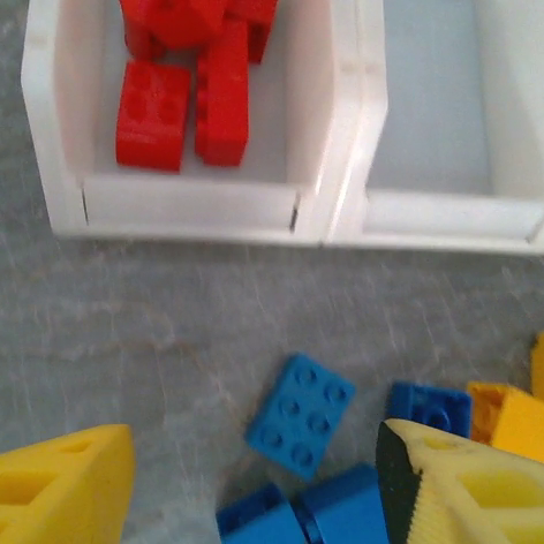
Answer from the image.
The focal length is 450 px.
> Toward which side of the image, left or right, must the blue lego located at 439,408 move to be horizontally centred?
left
> Hey, are your fingertips off to the right of the blue brick located at 293,427?
nope
> The red lego located at 155,95 fixed: must the gripper move left to align with it?
yep
> Vertically in the image, from the red lego located at 155,95 to the blue lego located at 439,408: up or down?
down
> In the image, going from the red lego located at 155,95 to the blue brick located at 293,427, is the direction up or down?
down
